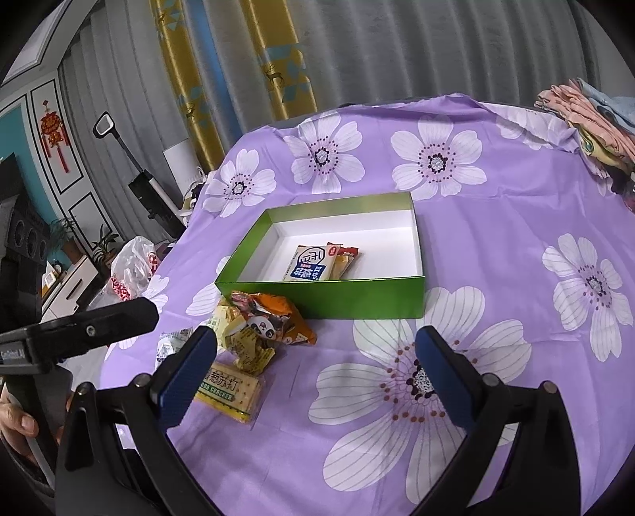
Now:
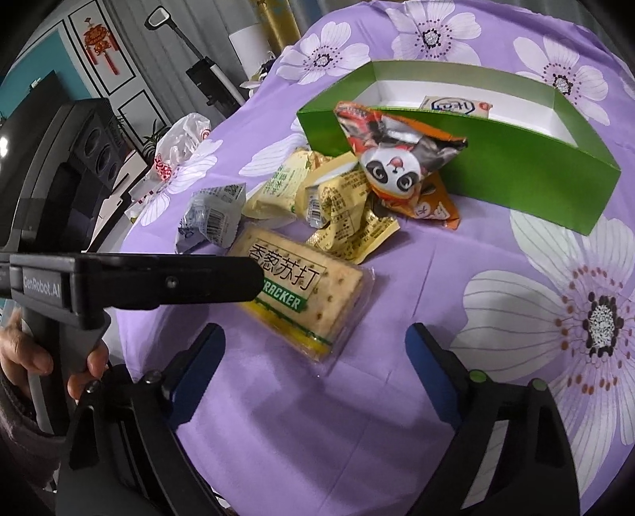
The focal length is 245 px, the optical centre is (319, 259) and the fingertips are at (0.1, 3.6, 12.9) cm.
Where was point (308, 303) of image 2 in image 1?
[235, 396]
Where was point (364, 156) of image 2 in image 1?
[248, 321]
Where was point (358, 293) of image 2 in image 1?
[258, 389]
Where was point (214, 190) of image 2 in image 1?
[175, 334]
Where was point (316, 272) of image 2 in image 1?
[237, 381]
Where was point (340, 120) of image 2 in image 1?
[233, 302]
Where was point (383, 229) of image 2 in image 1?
[268, 354]
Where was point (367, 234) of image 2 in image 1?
[261, 357]
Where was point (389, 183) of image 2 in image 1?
[262, 334]
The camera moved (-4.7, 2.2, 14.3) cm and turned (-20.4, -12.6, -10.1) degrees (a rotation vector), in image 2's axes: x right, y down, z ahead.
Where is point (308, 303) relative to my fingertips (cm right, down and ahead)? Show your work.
Same point in image 1: (235, 396)
Lens distortion: too large to triangulate
Depth ≈ 13.0 cm
Right of the camera = (x - centre x) * depth / focal length = (308 - 319) * 13.0 / 245 = -0.6 cm
Down from the camera = (y - centre y) * depth / focal length = (303 - 259) * 13.0 / 245 = 2.3 cm
From the fingertips = (right, down, depth) - fingertips = (-0.6, 2.3, 13.0) - (0.1, 3.6, 12.9) = (-0.7, -1.3, 0.1) cm
If I closed now, would that point be between the fingertips? maybe
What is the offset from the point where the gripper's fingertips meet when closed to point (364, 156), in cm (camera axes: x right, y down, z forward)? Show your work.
Same point in image 1: (248, 321)
Lens distortion: too large to triangulate
Depth ≈ 12.7 cm
Right of the camera ≈ 2.6 cm
Down from the camera ≈ -5.8 cm
From the fingertips = (right, down, depth) - fingertips = (2.6, -5.8, 12.7) - (0.1, 3.6, 12.9) = (2.5, -9.4, -0.2) cm
If I closed now, would that point be between the fingertips? no
